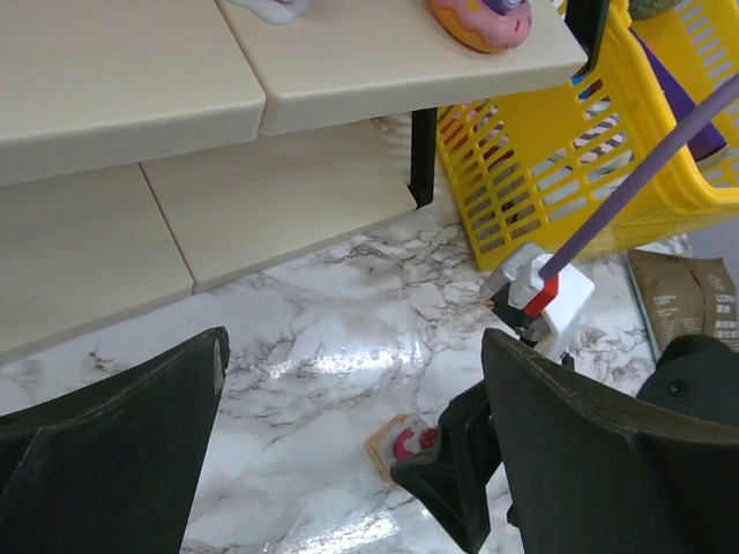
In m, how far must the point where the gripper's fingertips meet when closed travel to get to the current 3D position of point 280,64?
0.106

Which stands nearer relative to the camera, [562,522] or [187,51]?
[562,522]

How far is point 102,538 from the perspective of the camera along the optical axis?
82 millimetres

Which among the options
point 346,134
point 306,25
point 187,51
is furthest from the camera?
point 346,134

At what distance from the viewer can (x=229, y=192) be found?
36.9cm

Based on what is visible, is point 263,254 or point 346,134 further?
point 346,134

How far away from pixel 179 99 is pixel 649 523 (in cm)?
15.9

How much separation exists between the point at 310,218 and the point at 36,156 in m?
0.274

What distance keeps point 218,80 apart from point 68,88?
0.045 metres

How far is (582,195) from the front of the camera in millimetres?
362

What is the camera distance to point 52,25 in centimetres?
13.3

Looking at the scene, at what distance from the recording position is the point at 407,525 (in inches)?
14.74

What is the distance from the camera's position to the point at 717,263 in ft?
2.233

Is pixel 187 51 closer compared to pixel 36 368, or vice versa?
pixel 187 51

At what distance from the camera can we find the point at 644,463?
0.061m

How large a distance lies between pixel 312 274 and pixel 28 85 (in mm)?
292

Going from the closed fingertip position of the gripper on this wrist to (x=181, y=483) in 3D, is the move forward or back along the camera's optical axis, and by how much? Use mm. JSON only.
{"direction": "back", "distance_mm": 35}

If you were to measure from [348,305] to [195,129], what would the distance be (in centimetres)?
27.8

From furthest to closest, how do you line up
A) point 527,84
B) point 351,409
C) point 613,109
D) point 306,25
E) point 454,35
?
point 351,409, point 613,109, point 527,84, point 454,35, point 306,25

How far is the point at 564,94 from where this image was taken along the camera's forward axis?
36.6cm

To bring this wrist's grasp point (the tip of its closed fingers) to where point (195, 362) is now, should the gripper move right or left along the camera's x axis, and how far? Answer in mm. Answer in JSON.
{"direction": "left", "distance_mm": 42}

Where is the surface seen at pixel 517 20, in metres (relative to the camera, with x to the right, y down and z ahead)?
(0.072, -0.130, 0.222)

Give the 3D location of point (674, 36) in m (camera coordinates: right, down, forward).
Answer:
(0.366, -0.298, 0.541)

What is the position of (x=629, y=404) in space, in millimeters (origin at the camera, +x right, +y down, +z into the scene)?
(48, 23, 84)

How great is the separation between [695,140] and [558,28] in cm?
27.9

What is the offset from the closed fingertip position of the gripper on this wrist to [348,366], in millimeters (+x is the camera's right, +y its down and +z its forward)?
(-15, 55, 247)

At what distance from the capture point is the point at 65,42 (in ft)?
0.438
